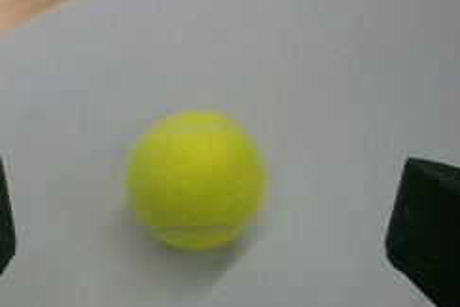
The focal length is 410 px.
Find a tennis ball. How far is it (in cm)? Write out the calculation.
Pixel: (195, 167)
Endpoints: (145, 130), (242, 227)
Apparent size = sqrt((242 - 145)^2 + (227 - 130)^2) = 137 px
True size: about 6.2 cm
Distance from the camera = focal length * true size / apparent size = 410 * 6.2 / 137 = 18.6 cm
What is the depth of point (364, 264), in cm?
22.5
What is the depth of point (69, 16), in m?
0.284
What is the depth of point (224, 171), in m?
0.173
